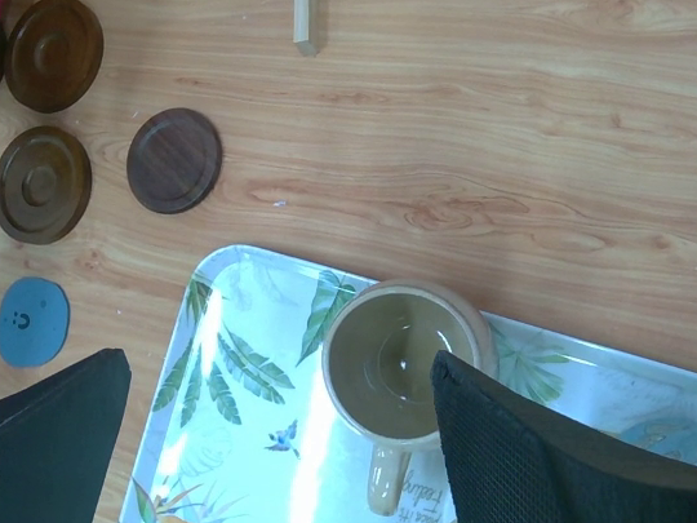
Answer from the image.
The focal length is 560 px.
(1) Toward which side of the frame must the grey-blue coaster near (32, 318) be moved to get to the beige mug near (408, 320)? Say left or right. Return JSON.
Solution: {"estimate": "right"}
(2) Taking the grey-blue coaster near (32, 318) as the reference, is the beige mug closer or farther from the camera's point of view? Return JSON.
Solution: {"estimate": "closer"}
